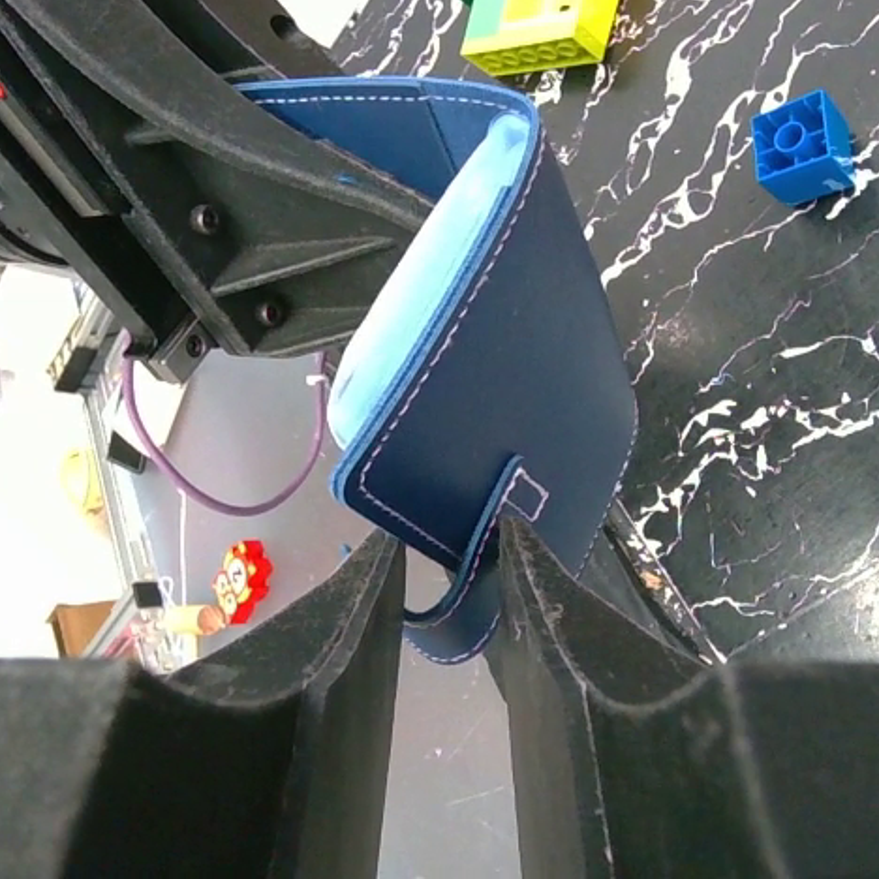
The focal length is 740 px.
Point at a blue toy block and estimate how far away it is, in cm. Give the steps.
Position in the image: (795, 145)
Opposite edges: (753, 165), (850, 135)
Apparent size = √((850 - 753)² + (165 - 135)²) = 102 px
Physical size ≈ 4.5 cm
Depth = focal length × physical size / apparent size = 740 × 4.5 / 102 = 32.6 cm
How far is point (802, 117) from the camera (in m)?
0.33
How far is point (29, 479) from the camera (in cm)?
243.0
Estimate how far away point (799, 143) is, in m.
0.32
